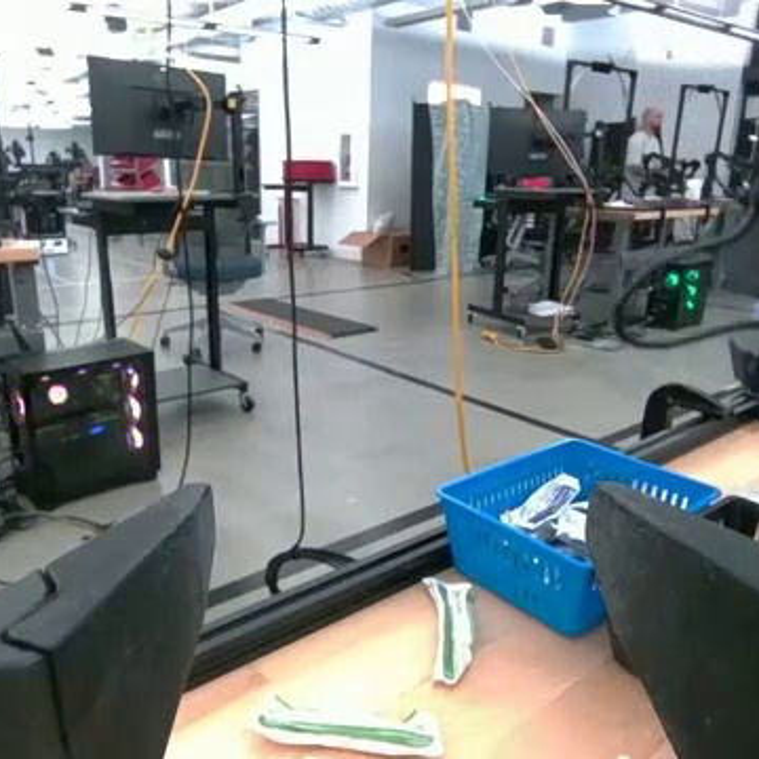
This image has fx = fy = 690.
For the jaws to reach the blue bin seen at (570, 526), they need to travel 13.6 cm to the right, 17.1 cm down and 27.4 cm forward.
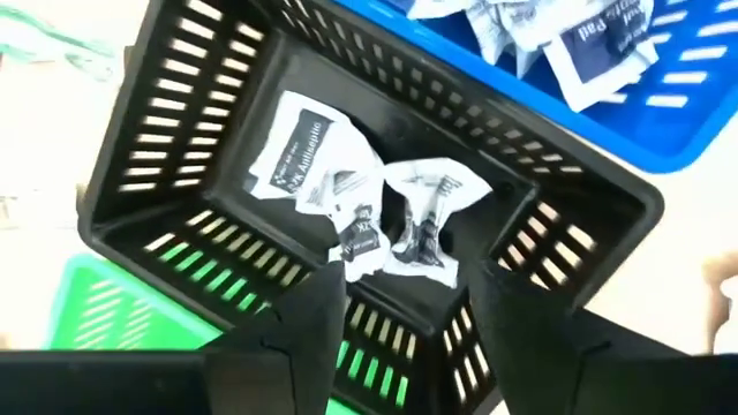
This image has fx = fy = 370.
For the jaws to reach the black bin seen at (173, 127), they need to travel 8.5 cm to the left, 3.6 cm up and 4.5 cm forward.
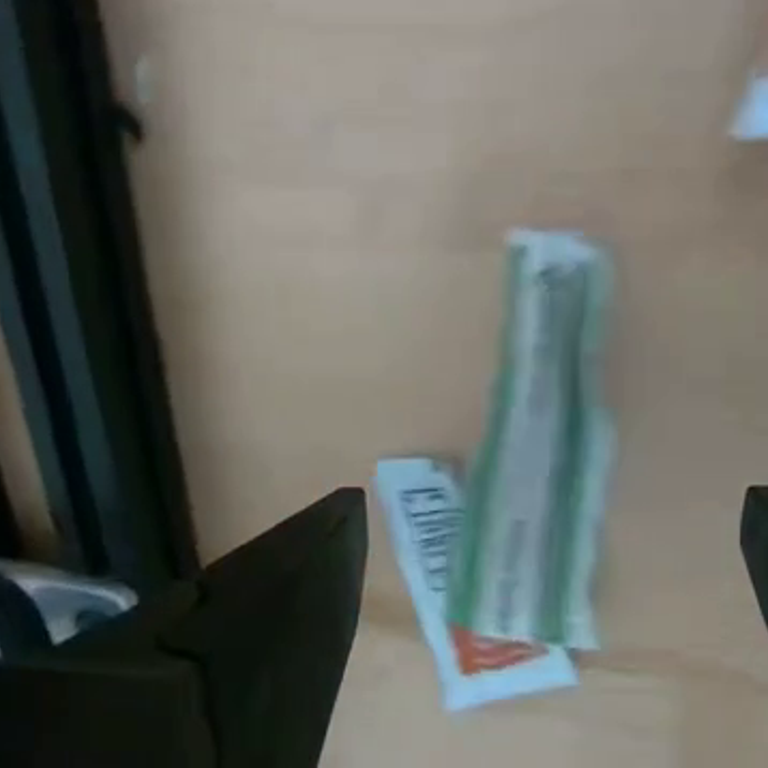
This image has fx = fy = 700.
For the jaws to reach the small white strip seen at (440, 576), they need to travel 2.1 cm to the left, 3.9 cm down and 3.9 cm forward.
